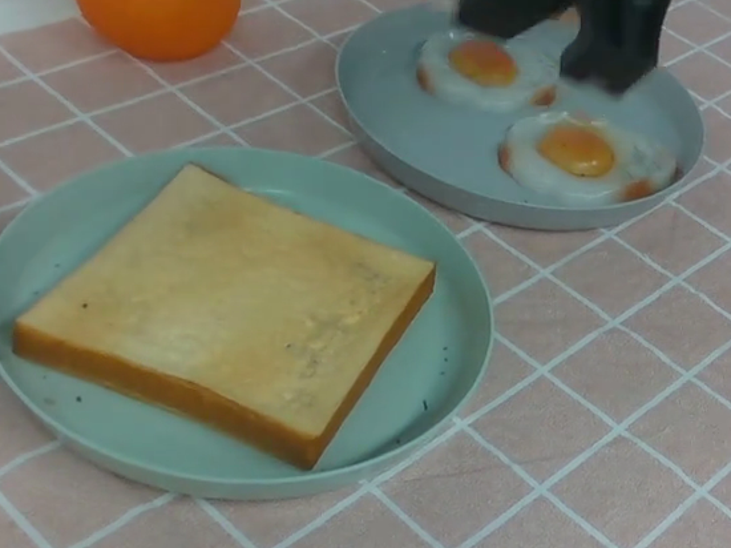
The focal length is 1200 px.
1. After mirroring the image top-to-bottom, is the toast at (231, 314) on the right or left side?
Left.
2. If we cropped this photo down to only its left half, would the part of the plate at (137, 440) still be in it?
Yes.
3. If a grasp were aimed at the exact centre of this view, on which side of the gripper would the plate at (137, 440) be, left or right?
Left.
